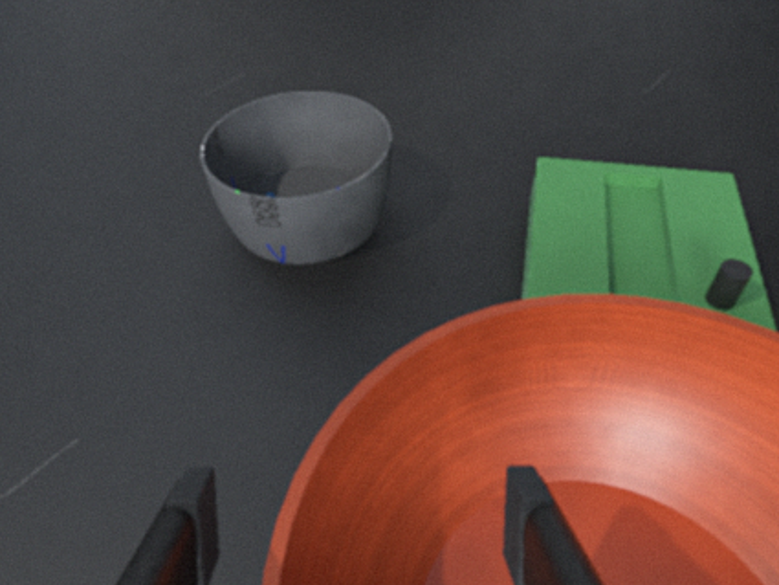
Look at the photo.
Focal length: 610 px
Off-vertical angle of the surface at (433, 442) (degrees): 34 degrees
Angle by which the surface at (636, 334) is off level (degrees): 81 degrees
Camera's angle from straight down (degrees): 43 degrees
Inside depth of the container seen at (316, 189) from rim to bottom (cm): 4.6 centimetres
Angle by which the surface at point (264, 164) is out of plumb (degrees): 15 degrees
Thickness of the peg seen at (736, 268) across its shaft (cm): 1.2 centimetres
